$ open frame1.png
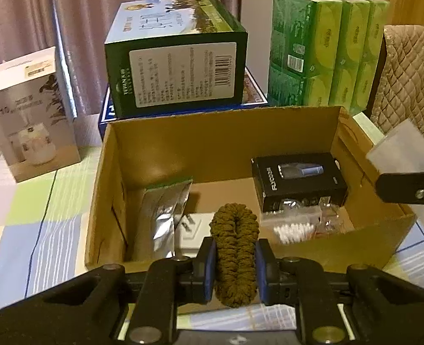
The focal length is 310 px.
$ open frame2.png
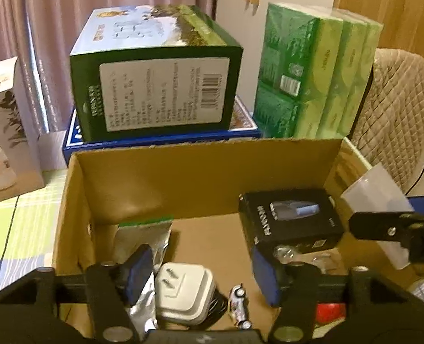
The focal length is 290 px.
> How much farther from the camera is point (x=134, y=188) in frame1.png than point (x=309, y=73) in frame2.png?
89 millimeters
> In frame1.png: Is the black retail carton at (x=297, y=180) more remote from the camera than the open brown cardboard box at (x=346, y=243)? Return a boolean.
true
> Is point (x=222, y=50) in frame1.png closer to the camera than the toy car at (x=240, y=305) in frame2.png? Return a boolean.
false
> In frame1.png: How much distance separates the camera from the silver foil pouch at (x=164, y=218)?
approx. 369 millimeters
